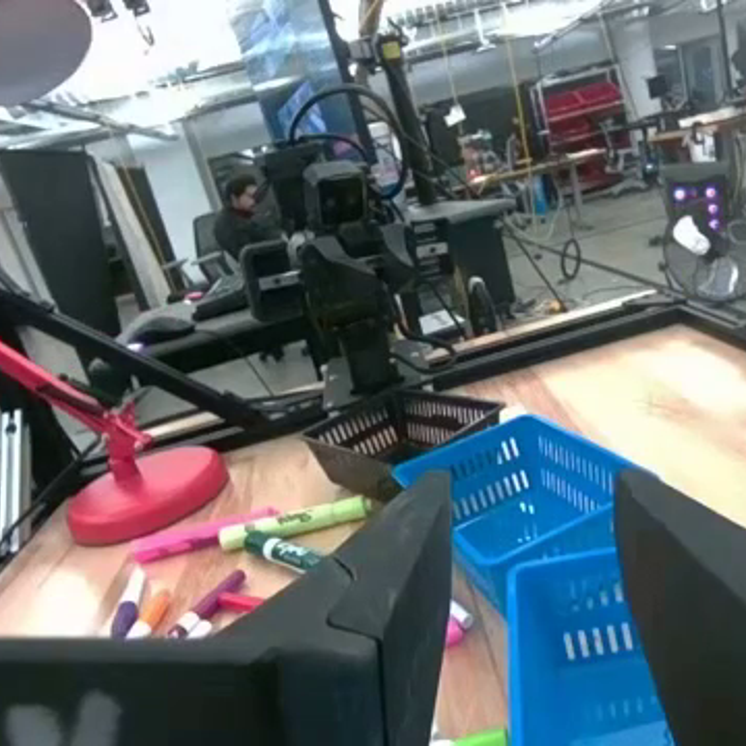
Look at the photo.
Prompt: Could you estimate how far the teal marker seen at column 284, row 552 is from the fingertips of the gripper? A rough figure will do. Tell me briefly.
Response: 405 millimeters.

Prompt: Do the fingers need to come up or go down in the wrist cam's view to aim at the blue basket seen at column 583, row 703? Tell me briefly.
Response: Should be down.

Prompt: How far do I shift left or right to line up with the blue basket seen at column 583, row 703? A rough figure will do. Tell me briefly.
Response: Estimate: 40 millimeters to the right.

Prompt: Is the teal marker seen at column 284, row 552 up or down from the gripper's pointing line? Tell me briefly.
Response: It's down in the gripper's frame.

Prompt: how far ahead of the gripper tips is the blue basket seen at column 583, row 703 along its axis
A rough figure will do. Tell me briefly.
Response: Something like 137 millimeters.

